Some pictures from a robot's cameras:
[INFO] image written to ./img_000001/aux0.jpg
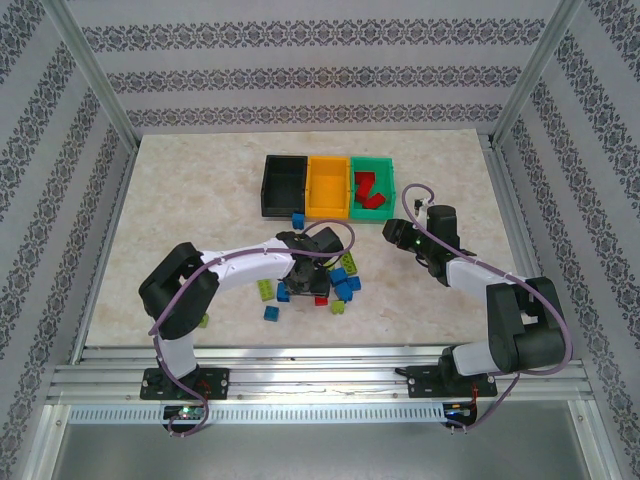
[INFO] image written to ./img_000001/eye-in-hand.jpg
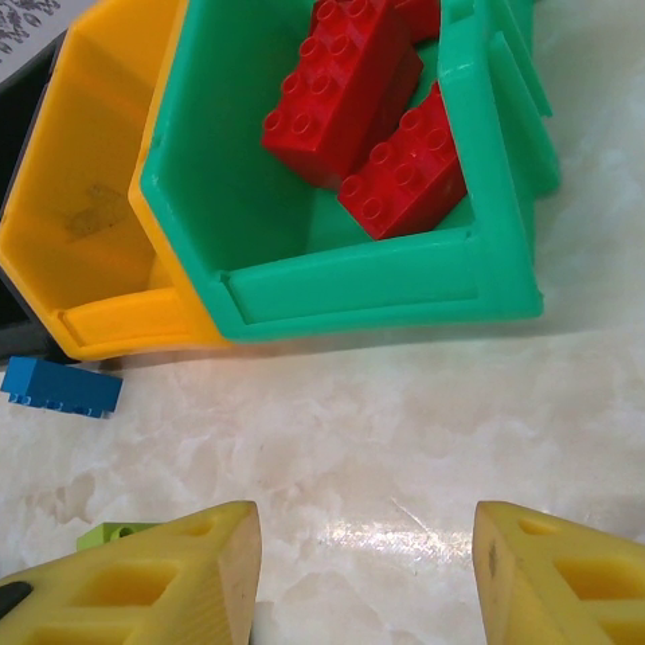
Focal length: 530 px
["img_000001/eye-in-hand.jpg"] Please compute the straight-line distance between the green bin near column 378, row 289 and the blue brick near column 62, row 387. 7.8 inches
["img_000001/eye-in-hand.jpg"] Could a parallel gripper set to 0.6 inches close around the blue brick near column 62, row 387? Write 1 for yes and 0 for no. 0
